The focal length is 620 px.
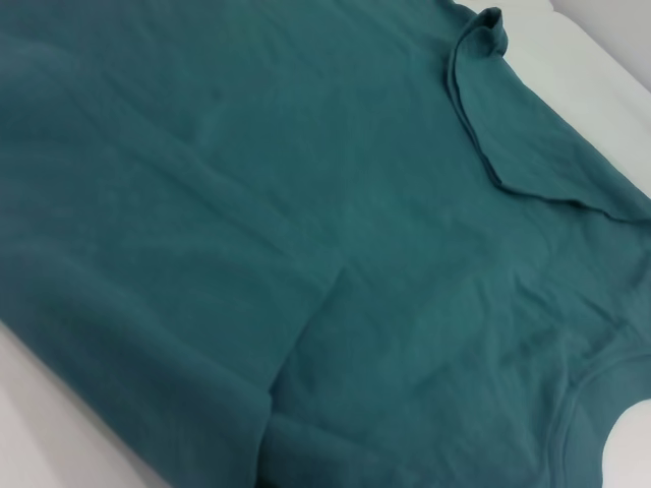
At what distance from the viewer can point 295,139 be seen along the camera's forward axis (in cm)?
32.8

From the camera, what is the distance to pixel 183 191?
263 mm

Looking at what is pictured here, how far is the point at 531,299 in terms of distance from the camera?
1.108 ft

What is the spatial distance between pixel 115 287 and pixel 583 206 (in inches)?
13.58

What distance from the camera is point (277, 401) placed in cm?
22.1

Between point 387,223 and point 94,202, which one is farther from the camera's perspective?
point 387,223

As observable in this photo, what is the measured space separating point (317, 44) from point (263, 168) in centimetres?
14.6

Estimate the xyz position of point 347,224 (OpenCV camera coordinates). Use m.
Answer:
(0.014, -0.012, 0.303)

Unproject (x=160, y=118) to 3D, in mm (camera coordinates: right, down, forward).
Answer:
(-73, -60, 285)

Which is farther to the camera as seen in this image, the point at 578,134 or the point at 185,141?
the point at 578,134

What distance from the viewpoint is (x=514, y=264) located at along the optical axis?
1.146 feet

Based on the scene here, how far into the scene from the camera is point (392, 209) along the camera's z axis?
0.329 metres

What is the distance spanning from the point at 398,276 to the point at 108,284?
13.7 cm

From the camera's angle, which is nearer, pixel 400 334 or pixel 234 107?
pixel 400 334

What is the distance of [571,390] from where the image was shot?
0.307 m

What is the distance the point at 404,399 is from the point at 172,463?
3.99 inches

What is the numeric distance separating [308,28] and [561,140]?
22.0cm

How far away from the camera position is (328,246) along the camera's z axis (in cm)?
28.5

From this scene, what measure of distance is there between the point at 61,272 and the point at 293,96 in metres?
0.187

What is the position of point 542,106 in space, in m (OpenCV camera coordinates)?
(0.182, -0.116, 0.509)

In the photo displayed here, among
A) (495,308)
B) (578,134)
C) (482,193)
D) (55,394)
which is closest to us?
(55,394)

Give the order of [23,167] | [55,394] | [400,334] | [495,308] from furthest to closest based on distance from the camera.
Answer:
[495,308]
[400,334]
[23,167]
[55,394]

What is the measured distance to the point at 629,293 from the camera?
0.392m
